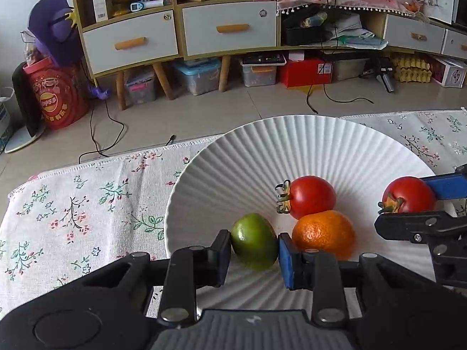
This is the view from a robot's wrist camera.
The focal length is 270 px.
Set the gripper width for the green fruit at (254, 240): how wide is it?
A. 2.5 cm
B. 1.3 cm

A. 2.5 cm

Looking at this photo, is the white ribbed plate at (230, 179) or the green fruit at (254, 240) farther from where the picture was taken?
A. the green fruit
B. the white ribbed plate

B. the white ribbed plate

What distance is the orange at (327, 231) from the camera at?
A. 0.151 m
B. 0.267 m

A. 0.151 m

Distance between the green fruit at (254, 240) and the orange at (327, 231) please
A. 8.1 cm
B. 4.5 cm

B. 4.5 cm

